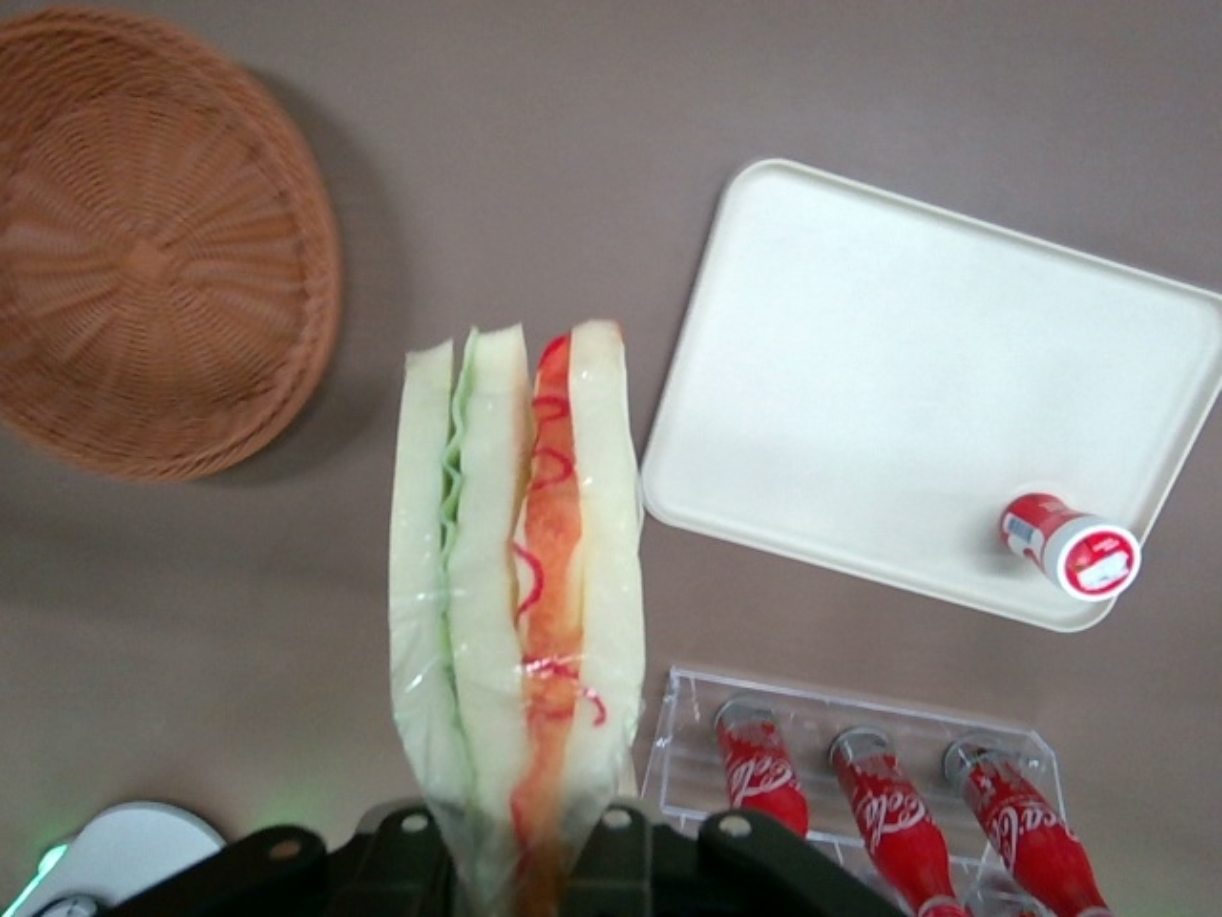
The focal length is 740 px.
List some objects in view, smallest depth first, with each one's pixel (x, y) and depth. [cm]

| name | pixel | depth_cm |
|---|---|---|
| small red white bottle | [1093, 558] | 47.8 |
| red cola bottle | [904, 843] | 49.8 |
| brown wicker basket | [170, 256] | 50.5 |
| red cola bottle | [1030, 835] | 50.6 |
| red cola bottle | [760, 774] | 51.5 |
| white rectangular tray | [862, 381] | 53.4 |
| clear plastic bin | [684, 774] | 61.9 |

